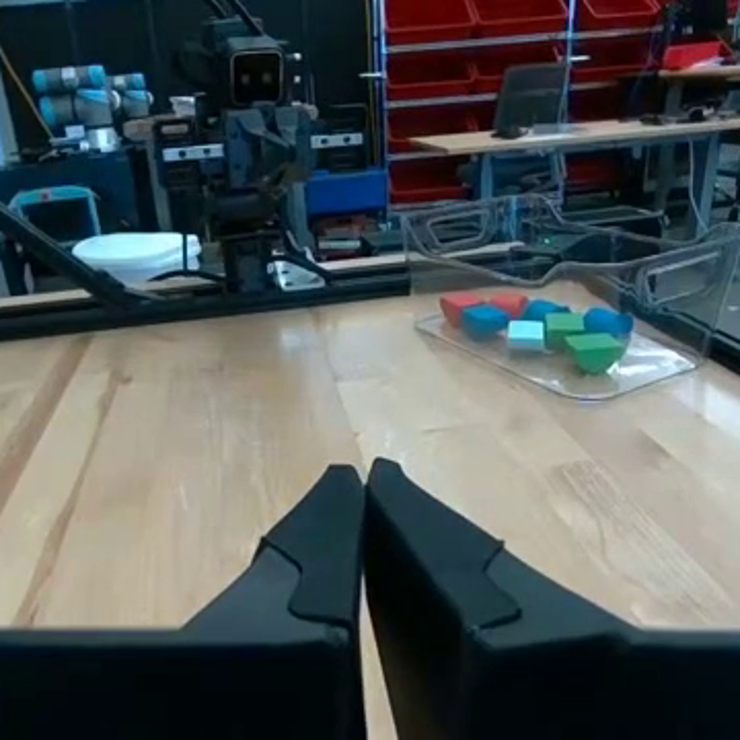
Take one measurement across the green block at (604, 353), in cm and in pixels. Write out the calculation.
Real span ~ 4.0 cm
Edge pixels: (572, 353), (623, 353)
Apparent span = 623 - 572 = 51 px
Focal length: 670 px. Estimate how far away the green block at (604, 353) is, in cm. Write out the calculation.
Depth = focal length * real span / apparent span = 670 * 4.0 / 51 = 52.5 cm
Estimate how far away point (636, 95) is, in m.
3.994
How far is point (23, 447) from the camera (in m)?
0.500
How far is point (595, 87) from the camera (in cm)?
410.6
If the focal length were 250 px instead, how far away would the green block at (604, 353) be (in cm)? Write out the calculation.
Depth = focal length * real span / apparent span = 250 * 4.0 / 51 = 19.6 cm
